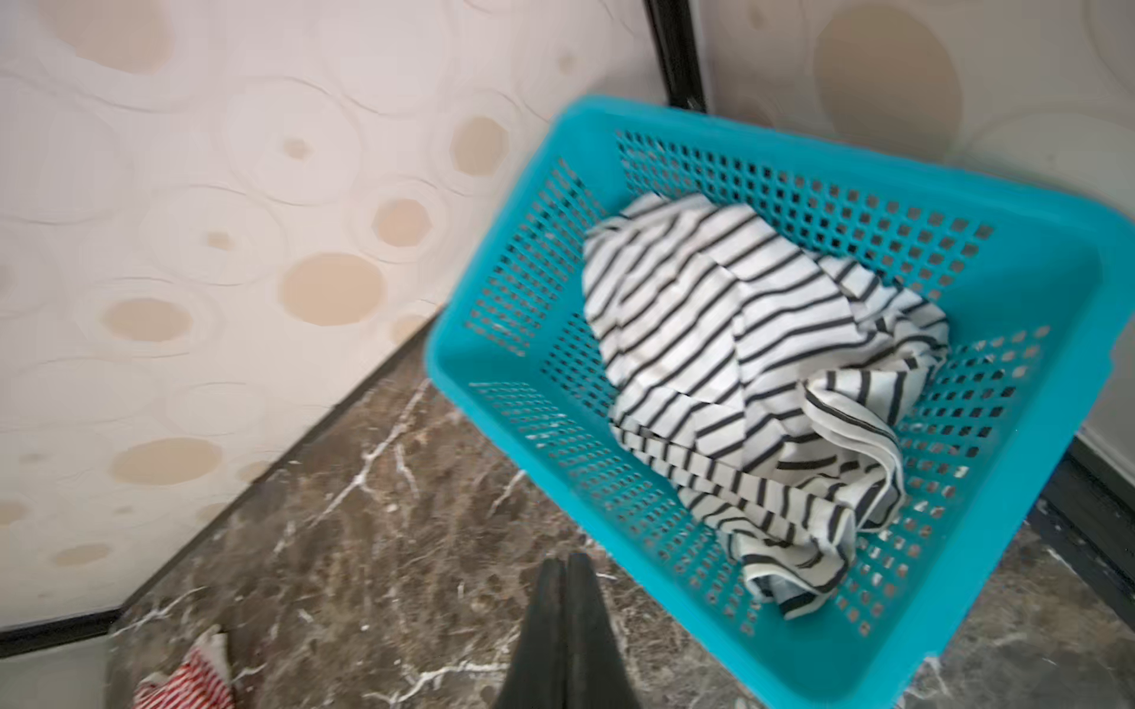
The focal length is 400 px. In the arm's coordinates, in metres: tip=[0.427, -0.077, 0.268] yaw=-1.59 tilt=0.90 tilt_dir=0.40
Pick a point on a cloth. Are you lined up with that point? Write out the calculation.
Cloth: pixel (770, 360)
Where the gripper would land if lowered straight down: (704, 525)
Gap right in the picture ≈ 0.056 m
Gap up in the picture ≈ 0.109 m
Picture right, in the arm's axes = (cos(yaw), sin(yaw)) = (cos(-1.59), sin(-1.59)) = (-0.019, -1.000)
Picture up, in the arm's axes = (-sin(yaw), cos(yaw)) = (1.000, -0.019)
Move = gap right * picture right + gap up * picture up = 0.056 * (-0.019, -1.000) + 0.109 * (1.000, -0.019) = (0.108, -0.058) m
Goal = tip + move = (0.427, -0.077) + (0.108, -0.058) = (0.535, -0.135) m
Length of the move = sqrt(0.108^2 + (-0.058)^2) = 0.123 m
Lined up (within 0.02 m)? 0.123 >= 0.02, so no
